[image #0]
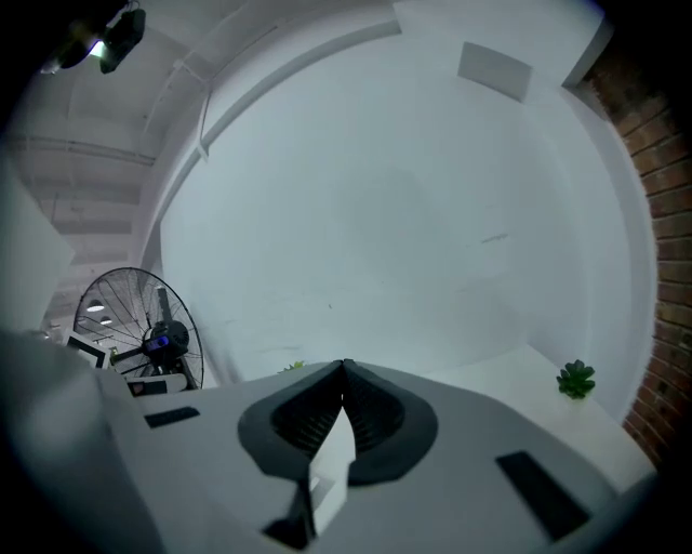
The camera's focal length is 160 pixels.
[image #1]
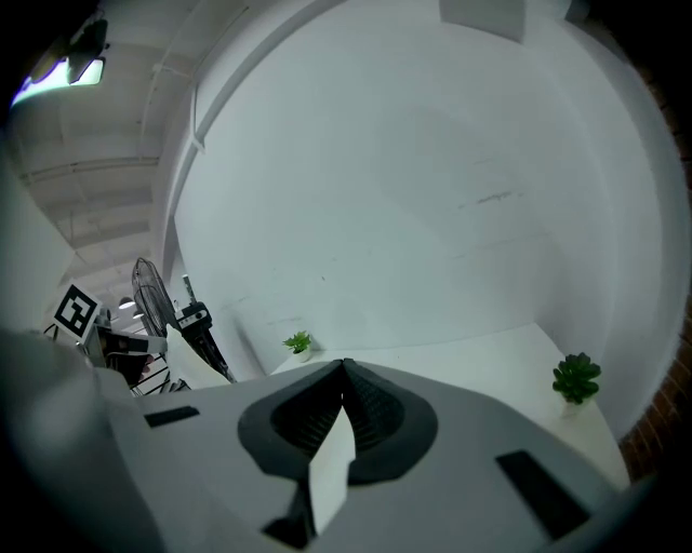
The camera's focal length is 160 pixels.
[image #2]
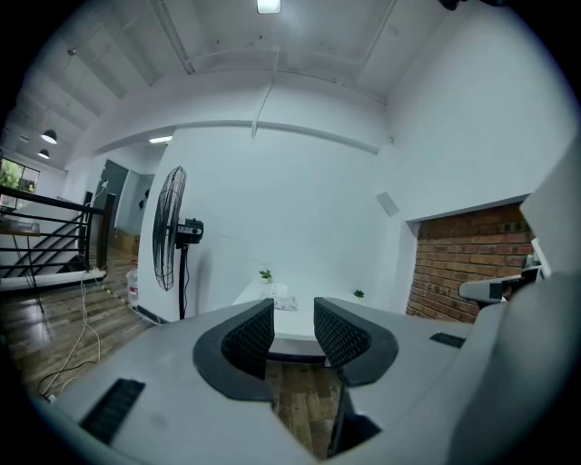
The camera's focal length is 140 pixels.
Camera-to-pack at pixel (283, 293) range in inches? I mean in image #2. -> 26.0 inches
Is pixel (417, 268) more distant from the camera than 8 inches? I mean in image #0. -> Yes
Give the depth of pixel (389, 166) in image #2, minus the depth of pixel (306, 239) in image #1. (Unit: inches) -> 20.2 inches
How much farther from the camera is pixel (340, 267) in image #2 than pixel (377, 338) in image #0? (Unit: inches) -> 24.1 inches
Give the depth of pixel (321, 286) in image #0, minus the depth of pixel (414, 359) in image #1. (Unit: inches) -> 4.5 inches
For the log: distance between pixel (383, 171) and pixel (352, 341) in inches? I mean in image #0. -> 18.5 inches
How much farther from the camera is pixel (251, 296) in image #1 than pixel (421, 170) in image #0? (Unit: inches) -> 13.3 inches
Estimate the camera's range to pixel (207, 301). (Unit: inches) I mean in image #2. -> 37.2 inches
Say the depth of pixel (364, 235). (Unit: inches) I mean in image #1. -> 15.3 inches
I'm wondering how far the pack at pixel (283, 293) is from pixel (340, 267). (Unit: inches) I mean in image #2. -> 22.3 inches
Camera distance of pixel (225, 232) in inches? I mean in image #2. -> 39.2 inches
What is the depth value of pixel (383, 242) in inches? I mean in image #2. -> 42.0 inches
